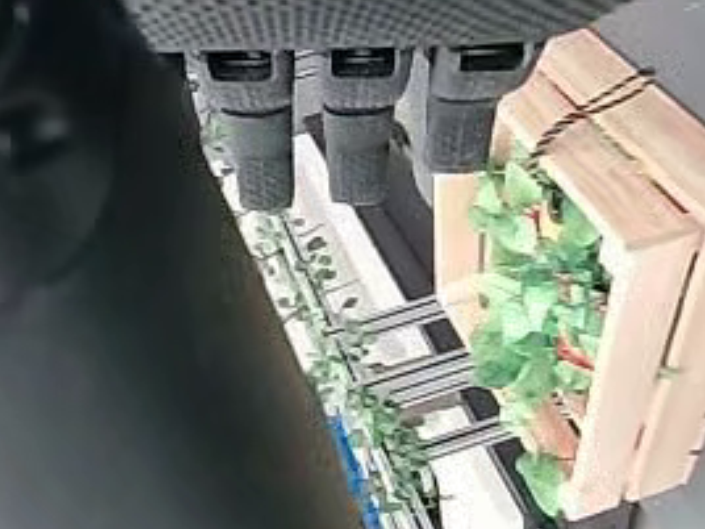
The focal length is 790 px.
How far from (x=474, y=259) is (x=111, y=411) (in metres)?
0.913

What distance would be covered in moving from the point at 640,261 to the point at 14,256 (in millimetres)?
583

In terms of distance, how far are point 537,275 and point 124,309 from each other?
810mm

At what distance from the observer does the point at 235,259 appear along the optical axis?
7.3 centimetres

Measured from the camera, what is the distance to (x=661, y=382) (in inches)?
27.33

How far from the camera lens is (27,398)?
6.0cm

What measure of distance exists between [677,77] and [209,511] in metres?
0.684

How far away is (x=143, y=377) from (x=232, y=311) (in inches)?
0.44

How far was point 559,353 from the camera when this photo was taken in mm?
872

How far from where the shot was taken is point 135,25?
0.063 meters

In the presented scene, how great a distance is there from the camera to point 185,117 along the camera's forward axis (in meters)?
0.068

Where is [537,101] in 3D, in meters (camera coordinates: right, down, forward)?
(0.161, -0.147, 0.734)

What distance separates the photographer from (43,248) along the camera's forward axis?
0.057m

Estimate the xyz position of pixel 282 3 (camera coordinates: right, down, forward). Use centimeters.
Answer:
(-0.7, -2.7, 8.2)

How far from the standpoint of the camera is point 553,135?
0.697 metres

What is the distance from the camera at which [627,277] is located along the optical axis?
23.47 inches

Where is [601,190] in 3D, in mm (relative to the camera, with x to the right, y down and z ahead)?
(189, -58, 643)
